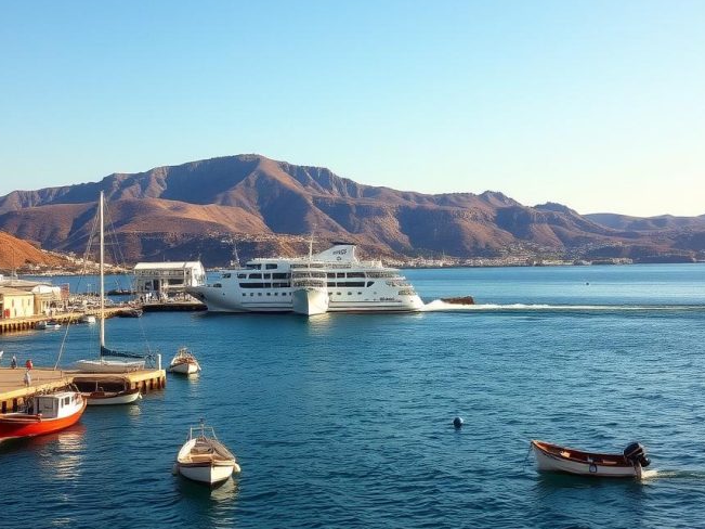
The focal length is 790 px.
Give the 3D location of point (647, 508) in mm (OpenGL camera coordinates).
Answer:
(9532, -7939, -26690)

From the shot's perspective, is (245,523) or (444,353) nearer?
(245,523)

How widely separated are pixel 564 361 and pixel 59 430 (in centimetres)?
3930

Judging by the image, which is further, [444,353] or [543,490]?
[444,353]

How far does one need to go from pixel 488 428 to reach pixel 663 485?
387 inches

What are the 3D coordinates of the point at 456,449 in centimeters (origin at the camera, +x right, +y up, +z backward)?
(432, -775, -3382)

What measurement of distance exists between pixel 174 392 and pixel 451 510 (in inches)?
975

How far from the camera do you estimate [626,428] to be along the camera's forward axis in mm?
37817

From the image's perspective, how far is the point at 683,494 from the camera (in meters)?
28.1

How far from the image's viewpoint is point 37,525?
23.3 m

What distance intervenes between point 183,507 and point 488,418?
62.3 feet

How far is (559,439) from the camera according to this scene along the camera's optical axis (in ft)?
117

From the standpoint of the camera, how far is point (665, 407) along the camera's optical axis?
43.0 meters

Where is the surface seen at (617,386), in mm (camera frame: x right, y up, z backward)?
(16172, -7460, -50049)

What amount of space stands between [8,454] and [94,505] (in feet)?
27.2

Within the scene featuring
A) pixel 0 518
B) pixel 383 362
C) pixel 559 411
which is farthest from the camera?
pixel 383 362

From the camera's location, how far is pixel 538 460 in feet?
100

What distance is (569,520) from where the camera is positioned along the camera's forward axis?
25.4 metres

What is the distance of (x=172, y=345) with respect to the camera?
73376mm

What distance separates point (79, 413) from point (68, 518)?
529 inches

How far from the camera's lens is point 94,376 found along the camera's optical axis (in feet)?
145

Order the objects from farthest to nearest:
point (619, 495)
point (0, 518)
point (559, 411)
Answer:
point (559, 411) > point (619, 495) > point (0, 518)

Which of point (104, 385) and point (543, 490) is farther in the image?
point (104, 385)
